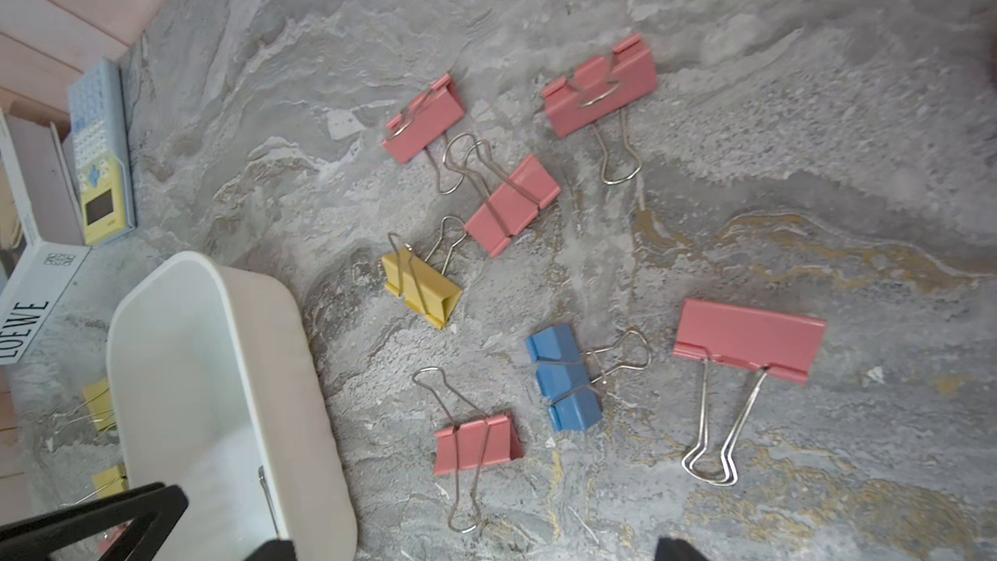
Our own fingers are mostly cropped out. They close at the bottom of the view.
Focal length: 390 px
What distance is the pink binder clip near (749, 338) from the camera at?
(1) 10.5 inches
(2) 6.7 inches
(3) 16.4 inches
2
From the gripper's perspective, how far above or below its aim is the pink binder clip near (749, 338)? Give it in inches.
Up: 0.4 inches
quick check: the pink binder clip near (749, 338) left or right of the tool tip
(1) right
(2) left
1
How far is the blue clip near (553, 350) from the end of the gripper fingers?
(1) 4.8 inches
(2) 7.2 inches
1
